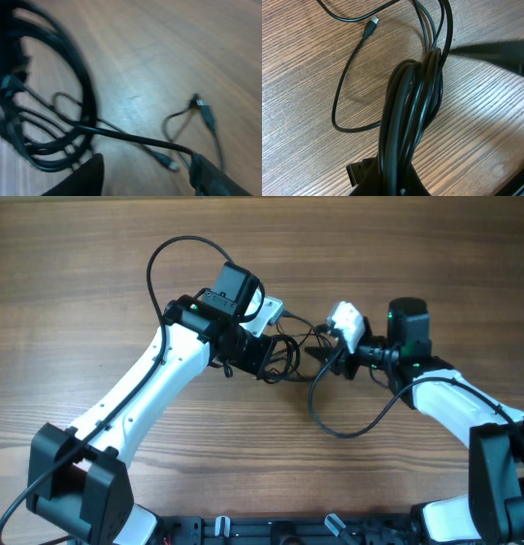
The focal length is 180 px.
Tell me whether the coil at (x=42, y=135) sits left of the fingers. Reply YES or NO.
YES
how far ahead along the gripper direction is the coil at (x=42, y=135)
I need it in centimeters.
11.3 centimeters
